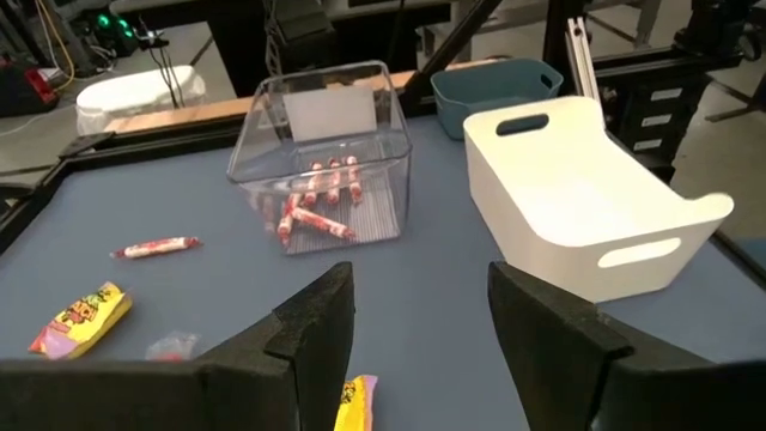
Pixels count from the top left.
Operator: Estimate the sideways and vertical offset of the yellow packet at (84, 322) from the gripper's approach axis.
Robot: 26.7cm to the left; 13.8cm down
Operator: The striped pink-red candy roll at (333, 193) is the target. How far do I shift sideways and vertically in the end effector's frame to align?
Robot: 5.5cm to the left; 3.6cm down
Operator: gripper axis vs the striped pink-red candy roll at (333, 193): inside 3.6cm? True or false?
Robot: False
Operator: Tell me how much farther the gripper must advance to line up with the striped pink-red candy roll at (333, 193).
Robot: 21.8cm
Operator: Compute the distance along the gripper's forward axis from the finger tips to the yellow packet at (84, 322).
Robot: 17.9cm
